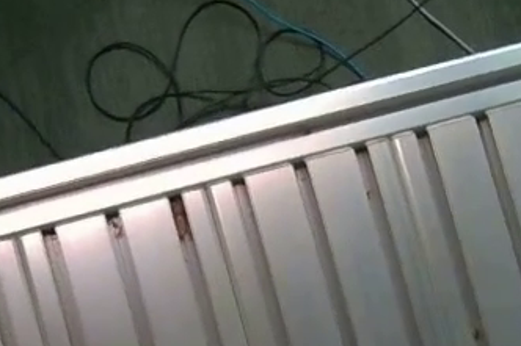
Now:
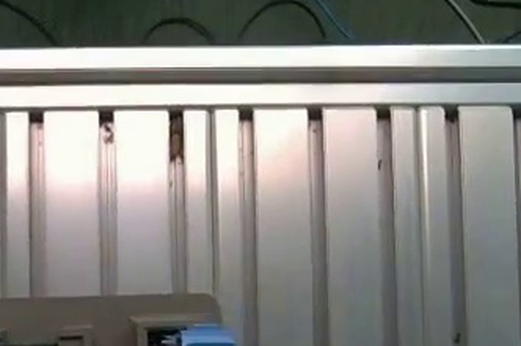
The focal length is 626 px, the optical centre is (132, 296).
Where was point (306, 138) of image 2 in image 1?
[297, 189]
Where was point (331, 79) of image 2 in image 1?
[304, 128]
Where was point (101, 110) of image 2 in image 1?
[106, 211]
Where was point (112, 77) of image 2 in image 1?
[106, 177]
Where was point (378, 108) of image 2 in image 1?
[355, 146]
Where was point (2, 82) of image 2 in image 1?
[7, 205]
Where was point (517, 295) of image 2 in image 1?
[520, 282]
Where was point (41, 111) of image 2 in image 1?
[52, 226]
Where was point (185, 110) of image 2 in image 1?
[183, 192]
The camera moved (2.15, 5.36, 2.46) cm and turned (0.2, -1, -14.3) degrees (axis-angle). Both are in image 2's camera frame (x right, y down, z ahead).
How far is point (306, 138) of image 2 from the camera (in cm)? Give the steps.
In image 1: (297, 189)
Lens distortion: small
Corrected for the turn = (297, 189) rotated by (-0.2, 1, 14.3) degrees = (330, 236)
Parallax in y = 236 − 138 = 98 px
Pixels from centre = 236 − 296 = -60 px
Depth = (focal length × move down − pixels from centre × move ahead) ÷ parallax = (626 × 5.36 − (-60) × 2.46) ÷ 98 = (3355.36 − (-147.6)) ÷ 98 = 3502.96 ÷ 98 = 35.7 cm
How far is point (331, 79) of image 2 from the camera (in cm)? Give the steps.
In image 1: (304, 128)
Lens distortion: small
Corrected for the turn = (304, 128) rotated by (-0.2, 1, 14.3) degrees = (352, 179)
Parallax in y = 179 − 79 = 100 px
Pixels from centre = 179 − 296 = -117 px
Depth = (focal length × move down − pixels from centre × move ahead) ÷ parallax = (626 × 5.36 − (-117) × 2.46) ÷ 100 = (3355.36 − (-287.82)) ÷ 100 = 3643.18 ÷ 100 = 36.4 cm
